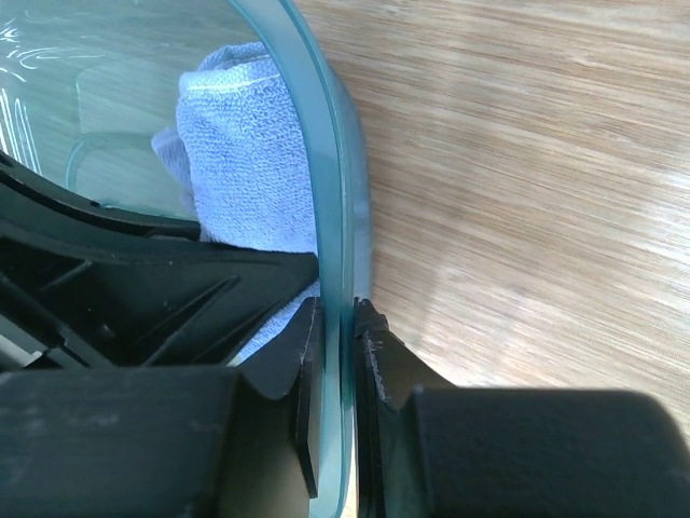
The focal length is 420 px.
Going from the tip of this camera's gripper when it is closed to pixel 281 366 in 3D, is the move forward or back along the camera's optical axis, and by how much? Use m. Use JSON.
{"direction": "back", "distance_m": 0.064}

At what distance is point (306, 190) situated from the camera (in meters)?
0.144

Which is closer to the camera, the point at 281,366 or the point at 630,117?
the point at 281,366

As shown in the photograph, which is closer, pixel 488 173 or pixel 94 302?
pixel 94 302

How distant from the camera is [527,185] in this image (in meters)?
0.160

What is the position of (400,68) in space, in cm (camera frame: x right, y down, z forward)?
(2.1, -7.5, 16.7)

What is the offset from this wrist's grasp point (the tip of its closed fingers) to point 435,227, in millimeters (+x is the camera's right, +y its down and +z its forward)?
(41, -31, 34)

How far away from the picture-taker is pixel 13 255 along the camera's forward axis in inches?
4.58

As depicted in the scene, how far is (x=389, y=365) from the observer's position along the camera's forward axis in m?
0.088

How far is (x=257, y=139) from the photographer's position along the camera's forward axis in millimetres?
135

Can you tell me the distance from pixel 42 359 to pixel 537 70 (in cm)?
18.1

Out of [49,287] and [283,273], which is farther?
[283,273]

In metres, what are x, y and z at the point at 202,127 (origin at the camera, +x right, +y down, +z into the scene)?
(-0.047, -0.042, 0.137)

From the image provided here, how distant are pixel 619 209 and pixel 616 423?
0.465ft

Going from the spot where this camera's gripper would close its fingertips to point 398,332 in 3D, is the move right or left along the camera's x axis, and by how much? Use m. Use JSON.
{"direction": "right", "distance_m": 0.029}

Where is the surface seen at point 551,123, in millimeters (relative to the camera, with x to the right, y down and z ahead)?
(73, -48, 149)

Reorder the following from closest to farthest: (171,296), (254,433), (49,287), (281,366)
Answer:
(254,433), (281,366), (49,287), (171,296)

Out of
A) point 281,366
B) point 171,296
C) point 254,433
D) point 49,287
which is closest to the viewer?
point 254,433

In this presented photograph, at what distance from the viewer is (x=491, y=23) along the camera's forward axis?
0.483ft

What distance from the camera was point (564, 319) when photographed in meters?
0.170

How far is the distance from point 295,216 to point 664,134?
0.124 metres

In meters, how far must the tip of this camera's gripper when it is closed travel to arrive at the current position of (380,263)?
0.058

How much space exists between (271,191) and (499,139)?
0.287 feet

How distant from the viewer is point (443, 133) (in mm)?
168

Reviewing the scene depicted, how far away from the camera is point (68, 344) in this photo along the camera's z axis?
0.123m

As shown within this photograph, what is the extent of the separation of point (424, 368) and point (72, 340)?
103 millimetres

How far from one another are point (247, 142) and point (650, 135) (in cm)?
13.2
